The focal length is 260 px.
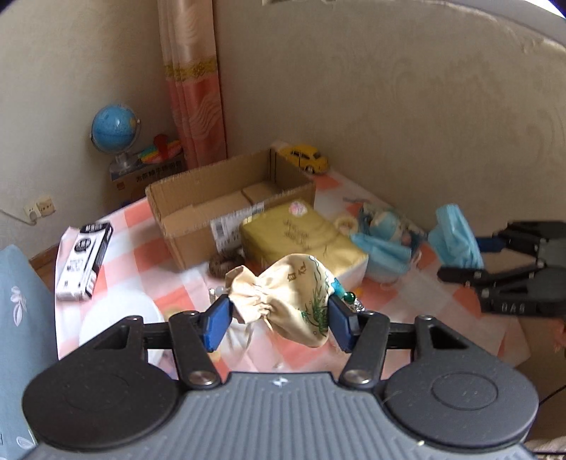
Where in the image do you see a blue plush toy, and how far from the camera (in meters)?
[385,223], 0.347 meters

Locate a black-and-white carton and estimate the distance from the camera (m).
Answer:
(84, 262), 0.331 m

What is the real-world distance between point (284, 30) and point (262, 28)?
0.298 feet

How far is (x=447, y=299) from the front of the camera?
11.76 inches

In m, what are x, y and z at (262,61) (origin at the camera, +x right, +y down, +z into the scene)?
(-0.045, -0.454, 0.568)

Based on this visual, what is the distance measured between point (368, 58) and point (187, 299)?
1.506ft

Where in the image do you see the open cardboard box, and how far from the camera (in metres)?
[226,197], 0.455 metres

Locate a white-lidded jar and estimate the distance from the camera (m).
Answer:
[121, 304], 0.229 m

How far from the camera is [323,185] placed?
1.621ft

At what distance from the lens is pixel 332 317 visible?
122mm

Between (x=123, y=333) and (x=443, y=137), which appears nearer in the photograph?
(x=123, y=333)

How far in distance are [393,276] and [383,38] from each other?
360 mm

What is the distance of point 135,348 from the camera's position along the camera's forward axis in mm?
71

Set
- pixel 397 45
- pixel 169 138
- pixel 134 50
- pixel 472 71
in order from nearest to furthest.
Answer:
pixel 472 71 < pixel 397 45 < pixel 134 50 < pixel 169 138

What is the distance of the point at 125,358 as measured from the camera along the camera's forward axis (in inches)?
2.39

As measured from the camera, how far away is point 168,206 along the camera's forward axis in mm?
408

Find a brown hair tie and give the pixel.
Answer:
(224,263)

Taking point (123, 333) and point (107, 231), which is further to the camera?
point (107, 231)

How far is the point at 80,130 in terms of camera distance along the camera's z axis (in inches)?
33.64

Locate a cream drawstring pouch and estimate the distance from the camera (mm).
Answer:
[287, 300], 144 mm

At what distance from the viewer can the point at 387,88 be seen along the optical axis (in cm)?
34.8

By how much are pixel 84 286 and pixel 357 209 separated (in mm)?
454

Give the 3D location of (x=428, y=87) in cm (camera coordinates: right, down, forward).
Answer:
(21.4, -21.7, 29.0)
